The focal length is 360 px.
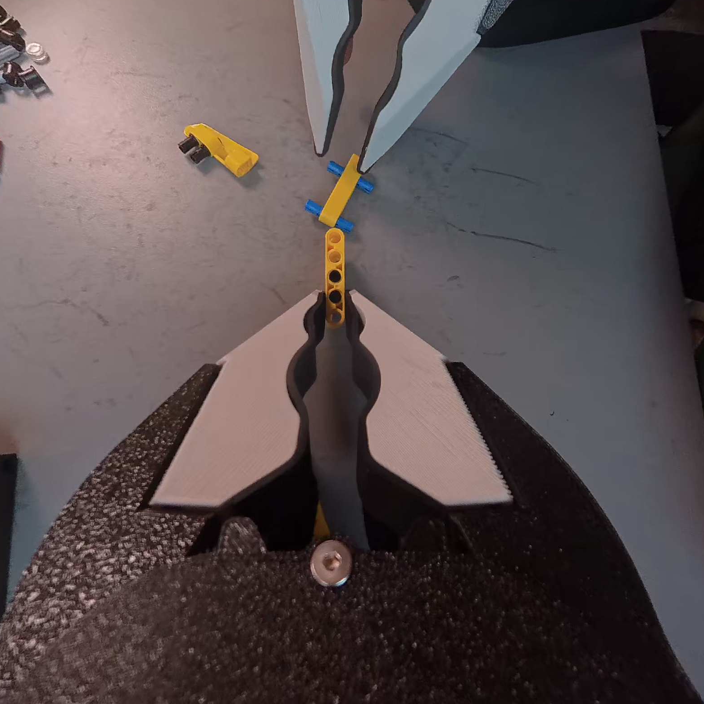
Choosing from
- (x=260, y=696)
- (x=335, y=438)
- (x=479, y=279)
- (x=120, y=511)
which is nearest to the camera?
(x=260, y=696)

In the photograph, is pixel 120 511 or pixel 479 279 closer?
pixel 120 511

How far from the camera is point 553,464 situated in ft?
0.240

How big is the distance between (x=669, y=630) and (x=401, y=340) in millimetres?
158

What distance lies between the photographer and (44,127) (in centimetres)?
16.2

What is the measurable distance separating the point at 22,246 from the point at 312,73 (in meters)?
0.142

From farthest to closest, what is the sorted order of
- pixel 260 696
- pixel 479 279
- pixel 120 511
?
pixel 479 279 → pixel 120 511 → pixel 260 696

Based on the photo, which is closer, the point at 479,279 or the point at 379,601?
the point at 379,601

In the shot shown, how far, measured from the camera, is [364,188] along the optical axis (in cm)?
17.0

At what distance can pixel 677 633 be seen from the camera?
148 millimetres

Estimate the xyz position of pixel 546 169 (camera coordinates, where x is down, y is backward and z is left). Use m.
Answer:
(-0.097, -0.188, -0.102)

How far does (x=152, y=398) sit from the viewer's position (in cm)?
14.4

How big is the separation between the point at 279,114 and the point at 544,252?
0.150m

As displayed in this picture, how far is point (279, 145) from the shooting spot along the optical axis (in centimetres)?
17.4

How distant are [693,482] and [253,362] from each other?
0.623ft

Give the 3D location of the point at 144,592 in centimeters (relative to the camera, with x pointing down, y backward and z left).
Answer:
(3.2, -5.0, 2.8)

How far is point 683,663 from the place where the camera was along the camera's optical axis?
146 millimetres

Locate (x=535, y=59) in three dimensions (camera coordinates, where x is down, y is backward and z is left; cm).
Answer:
(-17.1, -20.4, -10.6)

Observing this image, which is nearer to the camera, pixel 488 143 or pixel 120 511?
pixel 120 511

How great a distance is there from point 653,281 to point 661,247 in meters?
0.020

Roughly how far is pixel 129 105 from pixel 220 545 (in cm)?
20.9

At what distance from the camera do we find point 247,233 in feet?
0.535

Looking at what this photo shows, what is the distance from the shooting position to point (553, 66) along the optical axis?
0.204m
